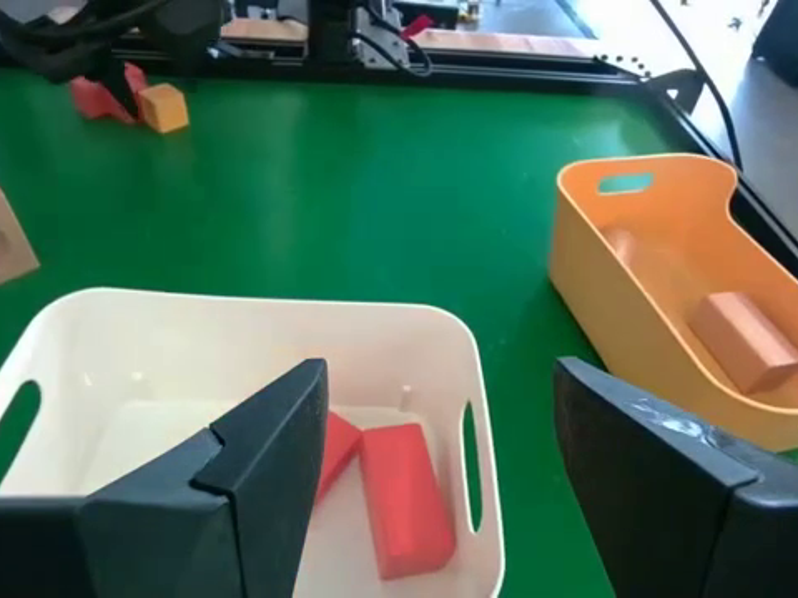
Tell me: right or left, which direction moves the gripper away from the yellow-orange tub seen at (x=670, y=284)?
left
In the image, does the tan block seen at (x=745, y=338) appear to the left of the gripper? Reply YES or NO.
NO
